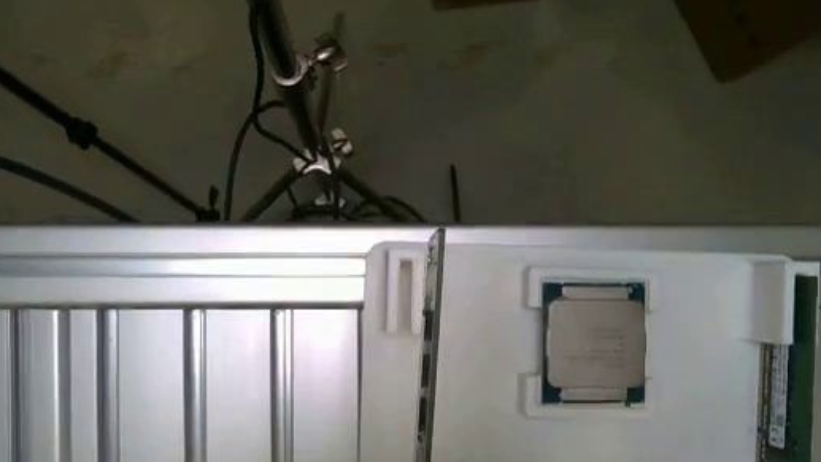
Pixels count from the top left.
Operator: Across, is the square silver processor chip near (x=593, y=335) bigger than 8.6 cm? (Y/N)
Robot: N
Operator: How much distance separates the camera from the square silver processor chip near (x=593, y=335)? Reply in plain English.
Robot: It's about 26.4 cm away.
